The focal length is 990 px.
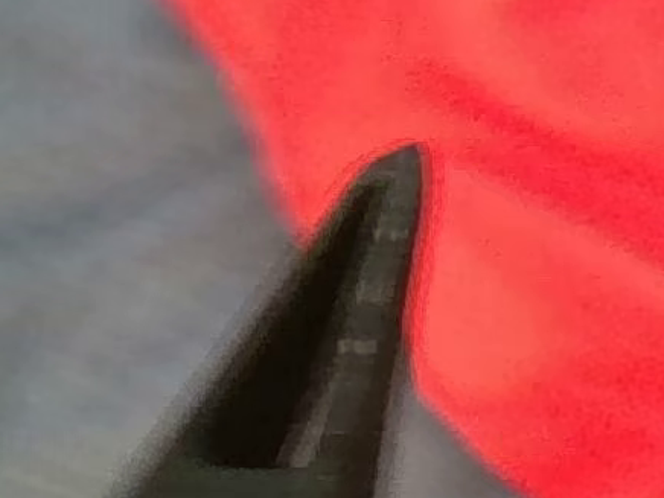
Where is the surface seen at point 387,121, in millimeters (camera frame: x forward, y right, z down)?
(191, 11, -24)

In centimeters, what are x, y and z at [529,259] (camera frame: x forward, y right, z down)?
(19.1, 3.8, 0.2)

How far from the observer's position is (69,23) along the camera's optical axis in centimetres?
20.8

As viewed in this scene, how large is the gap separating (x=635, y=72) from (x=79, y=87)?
10.7 cm

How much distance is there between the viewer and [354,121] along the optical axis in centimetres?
19.0

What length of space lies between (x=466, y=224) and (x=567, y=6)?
49 mm

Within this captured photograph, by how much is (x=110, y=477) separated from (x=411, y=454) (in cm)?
5.5

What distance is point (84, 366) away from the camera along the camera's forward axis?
0.20 metres

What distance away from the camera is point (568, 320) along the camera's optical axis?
0.624 ft

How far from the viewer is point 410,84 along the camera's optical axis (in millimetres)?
192

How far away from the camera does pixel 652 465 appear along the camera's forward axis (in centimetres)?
18.2

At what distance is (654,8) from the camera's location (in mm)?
192

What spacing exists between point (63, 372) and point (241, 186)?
4.7cm

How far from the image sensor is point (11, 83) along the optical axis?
208mm

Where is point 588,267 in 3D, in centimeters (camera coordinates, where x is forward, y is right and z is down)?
(19.0, 5.0, 0.4)

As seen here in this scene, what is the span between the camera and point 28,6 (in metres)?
0.21

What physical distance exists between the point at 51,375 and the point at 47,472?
0.058 feet
